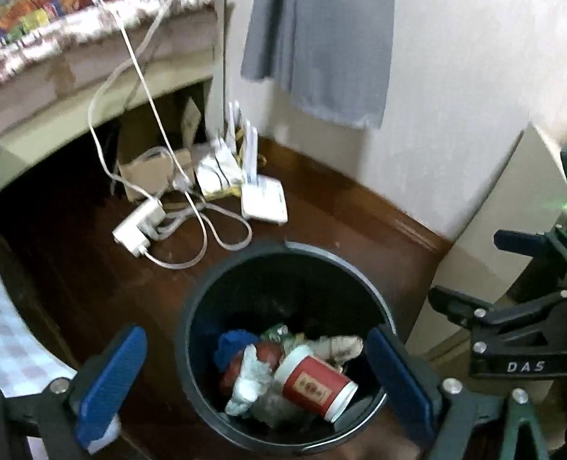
Q: between pixel (126, 166) and pixel (480, 340) which is further from camera
A: Pixel (126, 166)
Q: Camera distance of pixel (315, 375)? Roughly is fine.
A: Roughly 27 cm
Q: pixel (392, 147) or pixel (88, 102) nearer to camera
A: Pixel (88, 102)
Q: How far away does pixel (292, 302) sit from the point where this was shot? Roughly is fine.
A: Roughly 45 cm
Q: camera to pixel (21, 313) distance pls
Roughly is fine.
A: Roughly 36 cm
